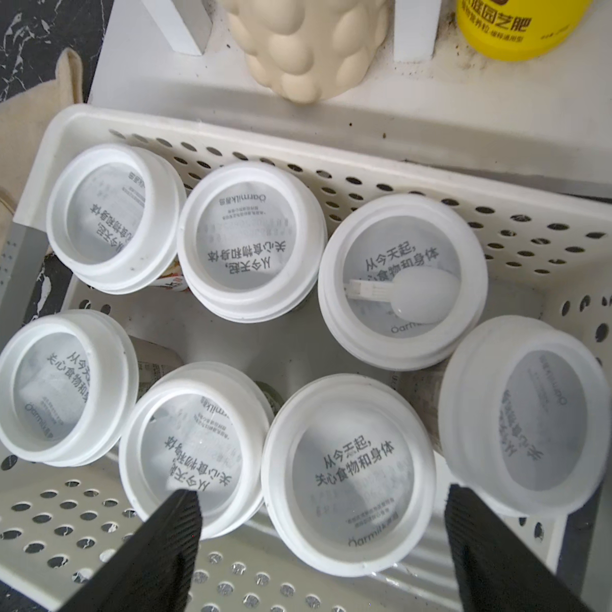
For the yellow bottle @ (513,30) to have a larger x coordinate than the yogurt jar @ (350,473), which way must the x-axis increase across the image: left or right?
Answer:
right
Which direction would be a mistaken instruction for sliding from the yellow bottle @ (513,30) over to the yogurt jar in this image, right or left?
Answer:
right
